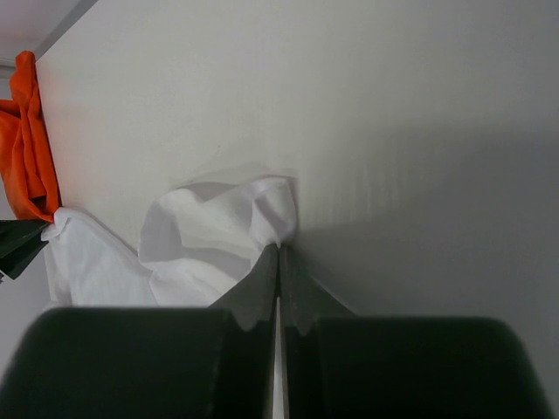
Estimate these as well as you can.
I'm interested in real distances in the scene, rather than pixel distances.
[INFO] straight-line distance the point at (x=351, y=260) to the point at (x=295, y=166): 4.8 centimeters.
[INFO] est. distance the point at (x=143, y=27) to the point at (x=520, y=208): 24.7 centimeters.
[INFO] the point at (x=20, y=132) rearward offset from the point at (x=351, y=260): 32.5 centimeters.
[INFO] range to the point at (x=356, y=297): 13.7 centimeters.
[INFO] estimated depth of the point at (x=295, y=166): 15.2 centimeters.
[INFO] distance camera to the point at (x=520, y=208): 9.6 centimeters.
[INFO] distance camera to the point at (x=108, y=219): 33.8 centimeters.
